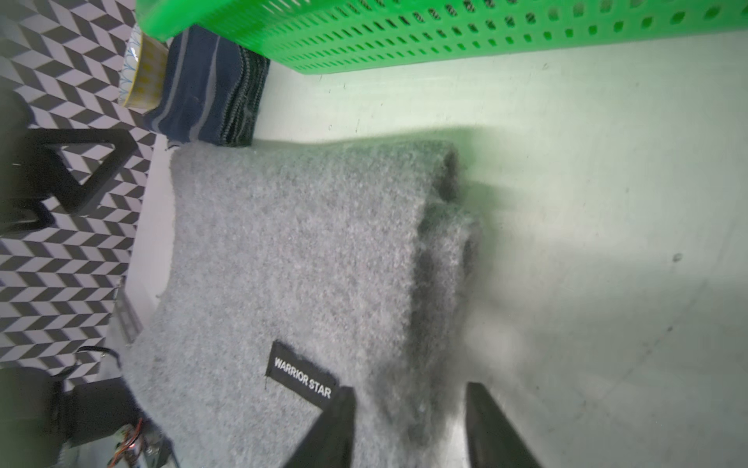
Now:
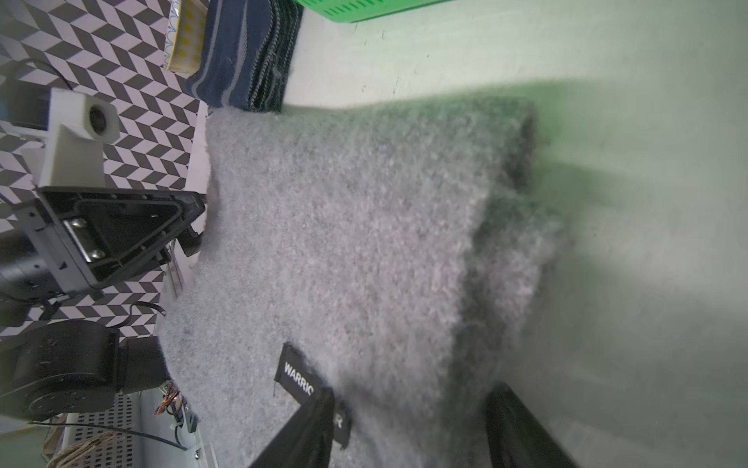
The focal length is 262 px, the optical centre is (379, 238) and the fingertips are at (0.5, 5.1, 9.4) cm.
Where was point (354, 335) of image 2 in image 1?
[339, 315]
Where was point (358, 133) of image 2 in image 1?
[333, 164]
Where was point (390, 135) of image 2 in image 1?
[358, 166]
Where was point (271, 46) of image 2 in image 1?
[242, 89]
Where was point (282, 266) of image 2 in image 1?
[268, 275]
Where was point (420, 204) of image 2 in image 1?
[383, 211]
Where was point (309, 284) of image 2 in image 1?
[296, 285]
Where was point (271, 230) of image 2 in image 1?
[257, 246]
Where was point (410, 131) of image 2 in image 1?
[372, 163]
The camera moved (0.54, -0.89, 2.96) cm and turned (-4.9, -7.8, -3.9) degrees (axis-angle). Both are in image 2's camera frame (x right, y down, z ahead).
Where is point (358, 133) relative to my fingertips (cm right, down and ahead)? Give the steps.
Same point in image 1: (333, 164)
Lens distortion: small
Without the rotation = (333, 164) rotated by (4.9, 7.8, 3.9) degrees = (374, 138)
Shift in x = 374 - 358 = 16 px
Pixels from centre = 374 - 379 = -5 px
Depth = (focal length · move right - pixels from centre · move ahead) / shift = (262 · 0.54 - (-5) · 2.96) / 16 = (141.48 - (-14.8)) / 16 = 156.28 / 16 = 9.8 cm
Right of the camera ≈ -0.8 cm
Down from the camera ≈ -3.6 cm
From the fingertips = (right, down, depth) - fingertips = (-0.8, -3.6, 9.8) - (0.5, 5.1, 9.4) = (-1.3, -8.7, 0.4) cm
Would the fingertips close on that exact spot? no
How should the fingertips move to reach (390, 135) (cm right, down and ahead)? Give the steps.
Same point in image 1: (358, 166)
Lens distortion: small
Without the rotation = (358, 166) rotated by (4.9, 7.8, 3.9) degrees = (399, 141)
Shift in x = 399 - 390 = 9 px, too small to triangulate
Depth by eye ≈ 9.1 cm
Right of the camera ≈ 0.4 cm
Down from the camera ≈ -3.3 cm
From the fingertips = (right, down, depth) - fingertips = (0.4, -3.3, 9.1) - (0.5, 5.1, 9.4) = (-0.1, -8.4, -0.3) cm
Would the fingertips close on that exact spot? no
